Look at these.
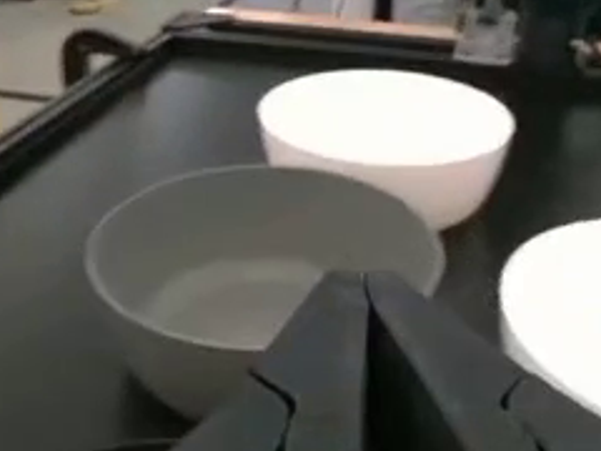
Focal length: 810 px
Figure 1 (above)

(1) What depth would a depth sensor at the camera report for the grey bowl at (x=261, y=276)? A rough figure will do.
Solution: 45 centimeters
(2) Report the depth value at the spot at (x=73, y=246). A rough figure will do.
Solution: 50 centimeters
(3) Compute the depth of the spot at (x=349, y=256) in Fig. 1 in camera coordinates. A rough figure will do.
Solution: 44 centimeters
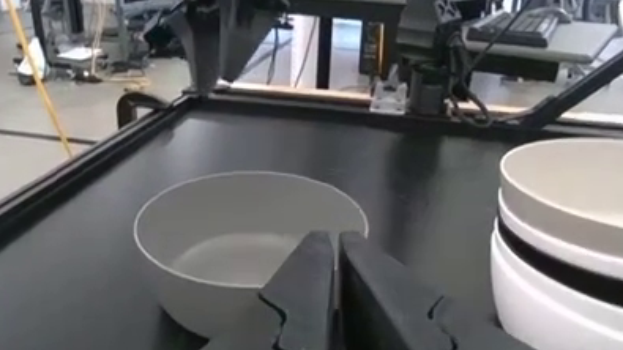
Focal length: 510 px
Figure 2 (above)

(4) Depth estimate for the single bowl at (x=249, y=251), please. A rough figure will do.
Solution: 43 centimeters
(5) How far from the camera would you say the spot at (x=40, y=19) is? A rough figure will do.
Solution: 476 centimeters
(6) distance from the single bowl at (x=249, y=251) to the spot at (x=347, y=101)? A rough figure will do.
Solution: 45 centimeters
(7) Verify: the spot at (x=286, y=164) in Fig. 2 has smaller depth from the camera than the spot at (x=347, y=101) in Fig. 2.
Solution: yes
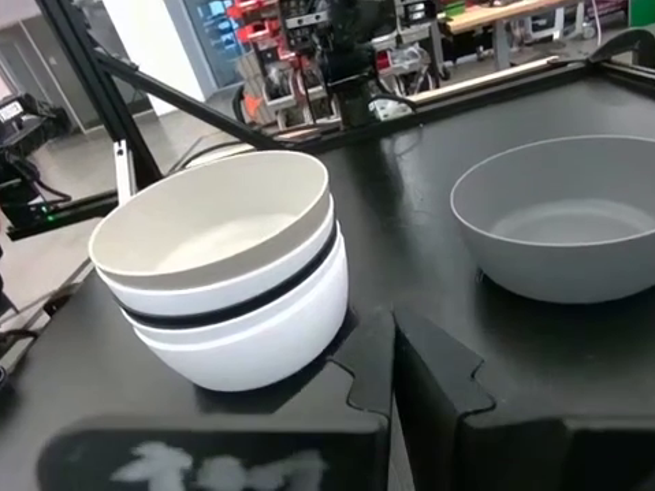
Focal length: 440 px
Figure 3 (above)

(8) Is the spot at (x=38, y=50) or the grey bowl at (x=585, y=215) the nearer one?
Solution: the grey bowl at (x=585, y=215)
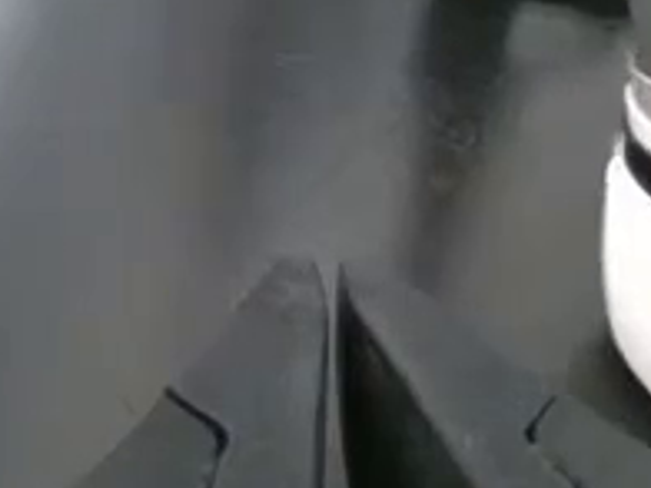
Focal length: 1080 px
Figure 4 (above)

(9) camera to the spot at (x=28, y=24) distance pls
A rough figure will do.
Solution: 58 centimeters
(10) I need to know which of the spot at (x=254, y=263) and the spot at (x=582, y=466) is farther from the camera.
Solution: the spot at (x=254, y=263)
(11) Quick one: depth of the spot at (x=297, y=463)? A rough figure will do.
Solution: 7 centimeters
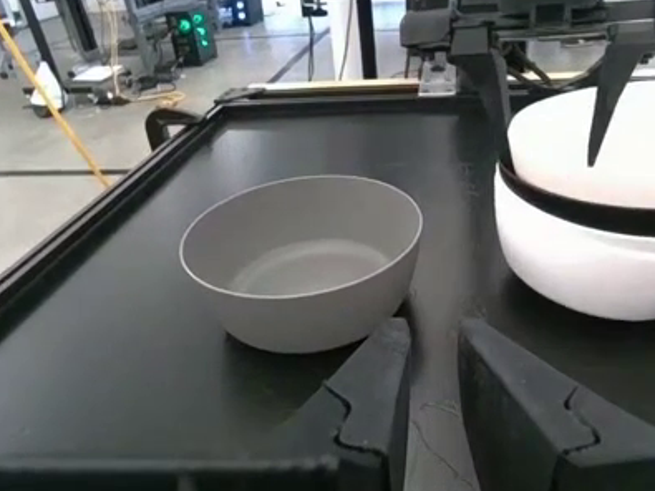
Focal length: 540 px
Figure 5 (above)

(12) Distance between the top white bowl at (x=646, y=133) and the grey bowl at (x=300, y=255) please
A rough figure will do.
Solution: 27 centimeters
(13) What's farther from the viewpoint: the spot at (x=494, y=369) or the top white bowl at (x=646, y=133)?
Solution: the top white bowl at (x=646, y=133)
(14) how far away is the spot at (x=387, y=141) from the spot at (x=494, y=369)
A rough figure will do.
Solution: 60 centimeters
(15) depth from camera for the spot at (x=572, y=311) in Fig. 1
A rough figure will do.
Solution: 38 centimeters
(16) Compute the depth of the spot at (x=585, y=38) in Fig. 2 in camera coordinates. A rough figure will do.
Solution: 121 centimeters
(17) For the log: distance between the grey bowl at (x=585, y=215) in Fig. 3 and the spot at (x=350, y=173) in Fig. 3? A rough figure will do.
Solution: 30 centimeters
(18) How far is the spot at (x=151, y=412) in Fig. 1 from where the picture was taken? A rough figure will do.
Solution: 38 centimeters
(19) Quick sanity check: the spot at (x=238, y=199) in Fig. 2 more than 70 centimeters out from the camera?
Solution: no
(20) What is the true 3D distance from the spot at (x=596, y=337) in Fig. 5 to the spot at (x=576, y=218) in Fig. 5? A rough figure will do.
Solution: 9 centimeters
